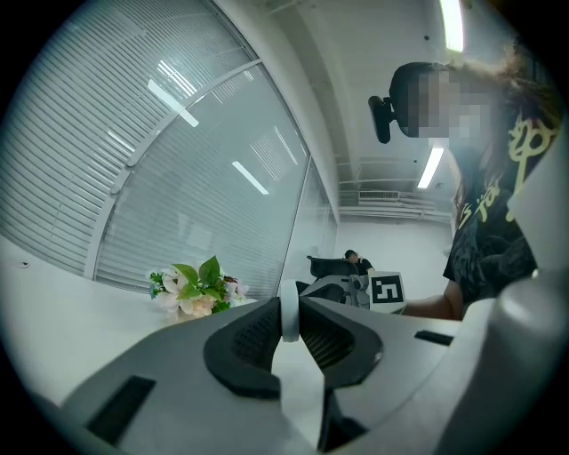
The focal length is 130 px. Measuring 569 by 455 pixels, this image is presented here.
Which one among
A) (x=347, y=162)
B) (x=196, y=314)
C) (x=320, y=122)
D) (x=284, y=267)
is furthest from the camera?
(x=347, y=162)

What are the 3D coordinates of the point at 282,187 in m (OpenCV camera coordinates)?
(-0.027, -0.327, 1.020)

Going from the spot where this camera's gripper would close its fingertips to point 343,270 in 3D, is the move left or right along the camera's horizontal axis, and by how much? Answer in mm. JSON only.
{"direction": "right", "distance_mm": 324}

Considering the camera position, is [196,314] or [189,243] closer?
[196,314]

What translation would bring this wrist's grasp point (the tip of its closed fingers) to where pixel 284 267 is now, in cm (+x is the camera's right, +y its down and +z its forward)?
(-2.2, 25.8, 97.9)

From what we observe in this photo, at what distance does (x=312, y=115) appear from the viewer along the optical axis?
1441 millimetres

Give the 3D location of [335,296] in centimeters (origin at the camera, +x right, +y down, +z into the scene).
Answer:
(10.4, 14.0, 25.4)

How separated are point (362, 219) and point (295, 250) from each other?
2655 mm

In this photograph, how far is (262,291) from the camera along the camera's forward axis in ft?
2.91

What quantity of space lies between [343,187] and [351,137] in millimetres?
1331

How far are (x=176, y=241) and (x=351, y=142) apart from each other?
2813 mm

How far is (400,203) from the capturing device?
2.37 meters

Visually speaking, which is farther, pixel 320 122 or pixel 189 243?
pixel 320 122

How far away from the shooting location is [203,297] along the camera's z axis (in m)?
0.24

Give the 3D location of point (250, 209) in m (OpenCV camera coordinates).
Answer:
(-0.205, -0.118, 0.754)

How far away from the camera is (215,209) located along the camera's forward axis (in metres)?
0.56

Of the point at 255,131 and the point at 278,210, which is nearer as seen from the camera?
the point at 255,131

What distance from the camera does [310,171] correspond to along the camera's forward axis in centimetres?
151.4

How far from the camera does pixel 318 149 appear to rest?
5.503 feet

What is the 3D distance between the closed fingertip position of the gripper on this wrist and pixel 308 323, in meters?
0.03

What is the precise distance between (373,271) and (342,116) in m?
2.48

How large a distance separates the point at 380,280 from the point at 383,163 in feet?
9.94

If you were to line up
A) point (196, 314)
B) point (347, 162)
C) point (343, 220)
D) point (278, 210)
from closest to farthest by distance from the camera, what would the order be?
point (196, 314), point (278, 210), point (347, 162), point (343, 220)

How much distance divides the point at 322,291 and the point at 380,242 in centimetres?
324.7

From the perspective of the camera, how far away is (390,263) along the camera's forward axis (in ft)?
8.03

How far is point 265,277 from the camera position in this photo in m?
0.90

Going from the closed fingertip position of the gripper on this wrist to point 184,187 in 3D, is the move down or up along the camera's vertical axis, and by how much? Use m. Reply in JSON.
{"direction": "up", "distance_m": 0.218}
